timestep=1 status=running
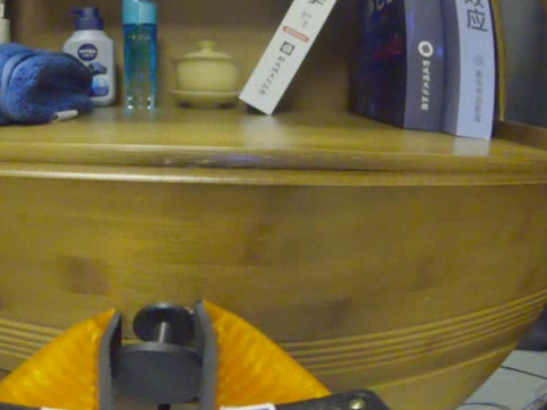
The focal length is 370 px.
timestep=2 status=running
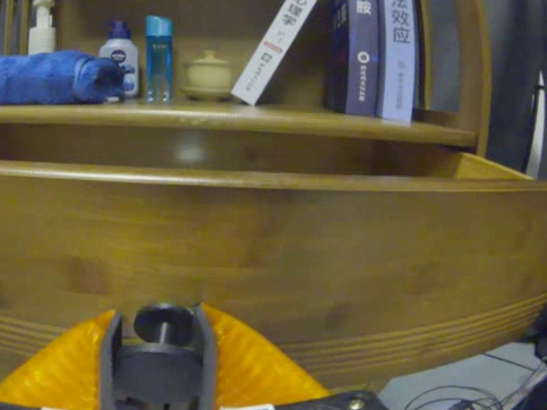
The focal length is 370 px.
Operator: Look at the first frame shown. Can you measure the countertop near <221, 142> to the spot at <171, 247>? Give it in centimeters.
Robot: 5.5
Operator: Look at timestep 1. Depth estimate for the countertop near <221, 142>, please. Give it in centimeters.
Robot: 15.4
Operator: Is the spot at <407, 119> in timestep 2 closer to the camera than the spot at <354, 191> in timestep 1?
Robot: No
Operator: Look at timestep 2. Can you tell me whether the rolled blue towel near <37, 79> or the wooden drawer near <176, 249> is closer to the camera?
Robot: wooden drawer
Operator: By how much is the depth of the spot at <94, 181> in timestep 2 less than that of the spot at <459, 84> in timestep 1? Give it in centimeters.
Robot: 11.5
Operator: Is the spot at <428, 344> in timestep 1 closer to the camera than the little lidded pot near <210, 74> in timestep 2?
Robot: Yes
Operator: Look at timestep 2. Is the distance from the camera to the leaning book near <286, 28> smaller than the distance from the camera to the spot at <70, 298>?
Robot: No
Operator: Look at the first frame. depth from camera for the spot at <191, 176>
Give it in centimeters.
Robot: 13.2
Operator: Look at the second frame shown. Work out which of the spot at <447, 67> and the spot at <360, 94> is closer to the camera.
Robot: spot at <360, 94>
